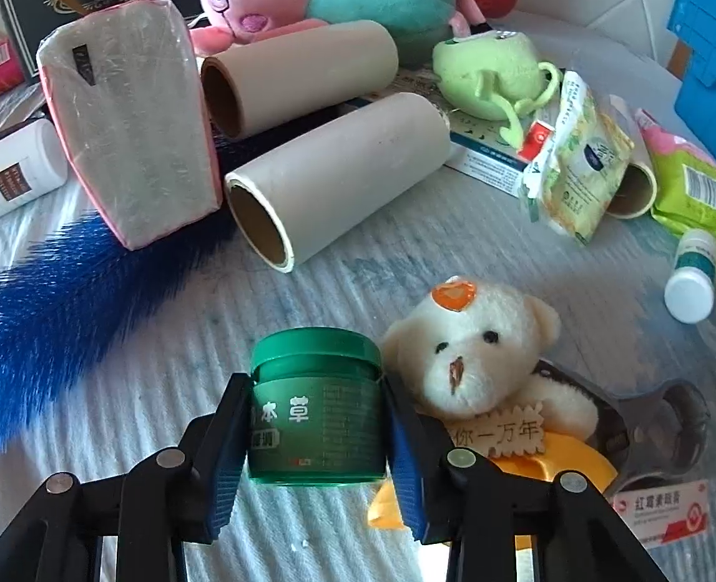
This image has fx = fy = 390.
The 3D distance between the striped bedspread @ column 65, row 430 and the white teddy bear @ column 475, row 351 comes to 15.7 cm.
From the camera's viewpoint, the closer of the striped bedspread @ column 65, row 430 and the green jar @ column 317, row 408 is the green jar.
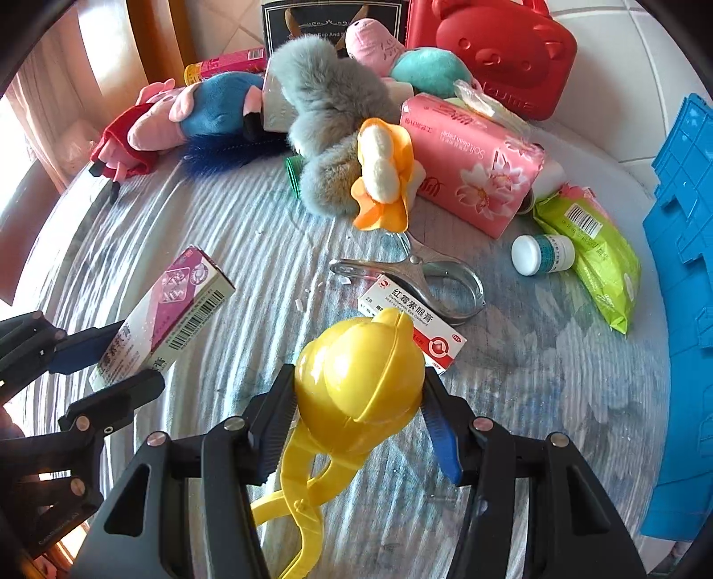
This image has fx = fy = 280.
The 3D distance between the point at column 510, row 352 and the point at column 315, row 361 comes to 15.5 cm.
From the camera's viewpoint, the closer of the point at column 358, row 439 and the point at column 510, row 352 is the point at column 358, row 439.
